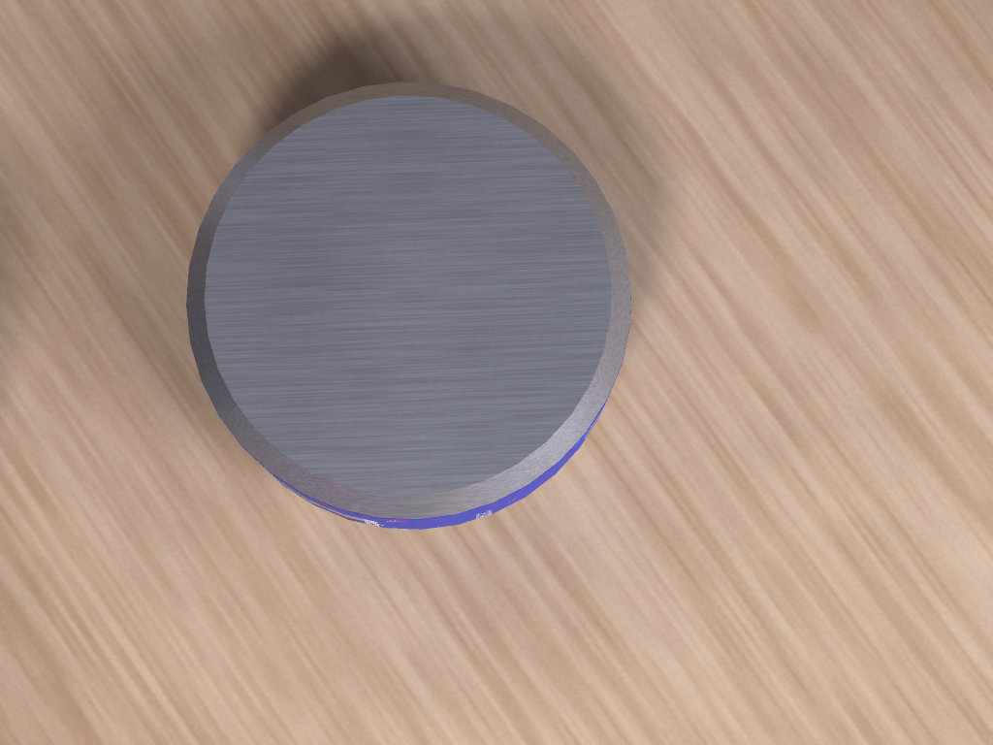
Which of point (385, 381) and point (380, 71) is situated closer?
point (385, 381)

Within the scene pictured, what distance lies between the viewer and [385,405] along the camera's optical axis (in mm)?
360

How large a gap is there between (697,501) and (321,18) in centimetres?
12.9

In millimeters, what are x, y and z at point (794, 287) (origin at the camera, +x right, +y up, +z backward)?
(62, 18, -400)

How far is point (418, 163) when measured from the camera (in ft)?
1.20

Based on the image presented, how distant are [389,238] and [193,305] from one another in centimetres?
3.9

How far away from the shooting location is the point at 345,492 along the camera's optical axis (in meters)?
0.36

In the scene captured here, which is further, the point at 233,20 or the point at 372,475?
the point at 233,20

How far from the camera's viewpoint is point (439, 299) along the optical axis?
363 millimetres

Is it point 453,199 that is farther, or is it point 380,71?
point 380,71

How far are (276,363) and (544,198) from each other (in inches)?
2.35

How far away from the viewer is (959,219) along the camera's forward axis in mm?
402

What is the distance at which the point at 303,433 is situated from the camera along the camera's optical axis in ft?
1.18

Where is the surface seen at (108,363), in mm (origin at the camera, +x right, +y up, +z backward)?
(-80, 2, -396)

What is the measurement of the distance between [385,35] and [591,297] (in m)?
0.08

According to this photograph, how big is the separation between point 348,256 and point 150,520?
0.237 ft

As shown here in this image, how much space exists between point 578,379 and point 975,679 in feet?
0.34

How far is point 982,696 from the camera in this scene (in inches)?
15.24

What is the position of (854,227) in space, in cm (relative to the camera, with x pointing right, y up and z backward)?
(7.5, 3.0, -40.2)

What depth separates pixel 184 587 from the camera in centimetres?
38.9

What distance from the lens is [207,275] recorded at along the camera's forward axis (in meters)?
0.36
